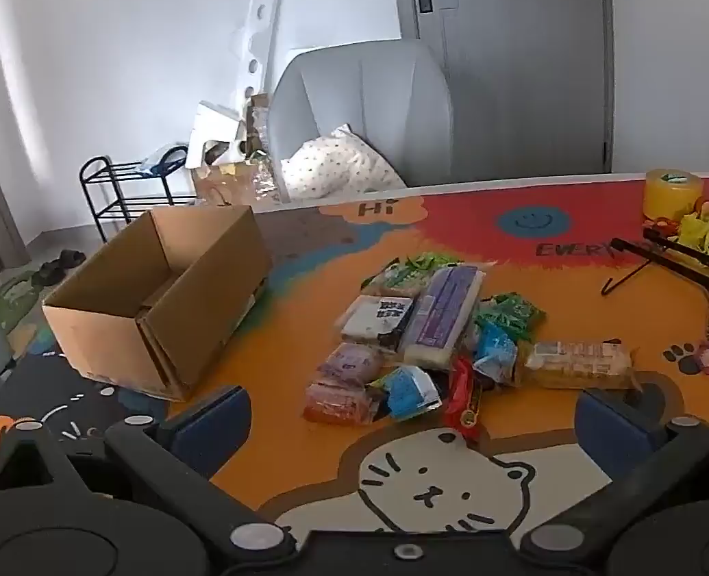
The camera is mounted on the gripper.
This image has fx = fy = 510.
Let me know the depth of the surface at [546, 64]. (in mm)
1879
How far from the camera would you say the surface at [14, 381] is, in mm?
523
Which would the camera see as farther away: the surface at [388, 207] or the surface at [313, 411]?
surface at [388, 207]
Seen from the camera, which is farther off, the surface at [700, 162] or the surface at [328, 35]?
surface at [328, 35]
